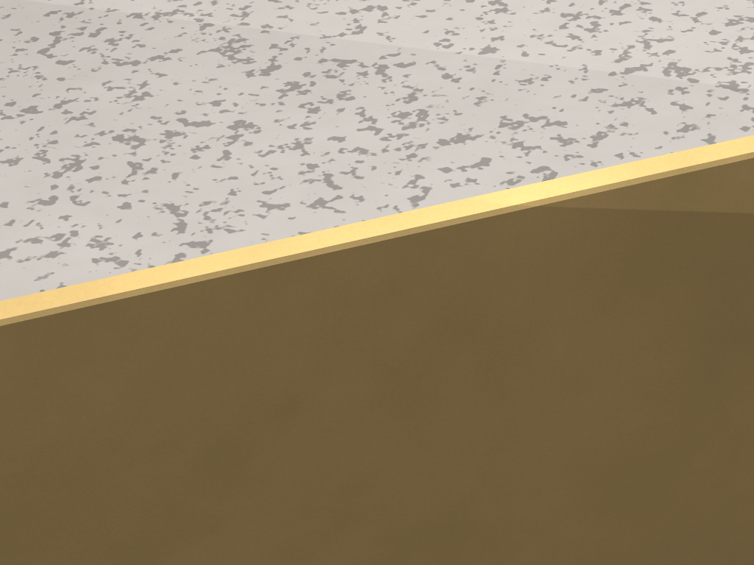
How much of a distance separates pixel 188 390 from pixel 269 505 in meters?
0.051

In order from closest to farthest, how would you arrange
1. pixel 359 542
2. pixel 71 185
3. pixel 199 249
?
pixel 359 542 < pixel 199 249 < pixel 71 185

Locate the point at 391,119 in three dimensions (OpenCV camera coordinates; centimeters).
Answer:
(0.7, -8.1, 100.2)

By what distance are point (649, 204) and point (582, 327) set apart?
0.040 m

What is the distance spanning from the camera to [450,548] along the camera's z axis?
55.6 centimetres

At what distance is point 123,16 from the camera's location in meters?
1.146

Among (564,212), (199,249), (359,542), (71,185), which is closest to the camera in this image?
(564,212)

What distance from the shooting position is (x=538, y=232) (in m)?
0.487

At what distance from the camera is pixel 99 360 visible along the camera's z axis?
1.535ft

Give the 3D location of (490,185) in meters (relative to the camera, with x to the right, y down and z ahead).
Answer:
(0.052, -0.045, 0.933)

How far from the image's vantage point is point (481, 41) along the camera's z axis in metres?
1.077

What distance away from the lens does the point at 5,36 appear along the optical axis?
113.3 centimetres

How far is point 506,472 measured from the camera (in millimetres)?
543

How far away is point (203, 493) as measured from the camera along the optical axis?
0.509 meters

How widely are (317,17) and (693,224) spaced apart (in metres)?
0.644

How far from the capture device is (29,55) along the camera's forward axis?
110.7 centimetres

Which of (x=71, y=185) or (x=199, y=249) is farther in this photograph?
(x=71, y=185)

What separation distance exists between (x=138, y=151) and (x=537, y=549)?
0.473m

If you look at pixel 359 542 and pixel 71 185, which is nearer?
pixel 359 542

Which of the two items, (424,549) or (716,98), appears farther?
(716,98)

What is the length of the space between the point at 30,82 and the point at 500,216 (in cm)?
63.9

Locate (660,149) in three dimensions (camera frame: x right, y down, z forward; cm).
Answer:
(13.3, -6.2, 95.2)

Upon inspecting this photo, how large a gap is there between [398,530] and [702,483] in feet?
0.303
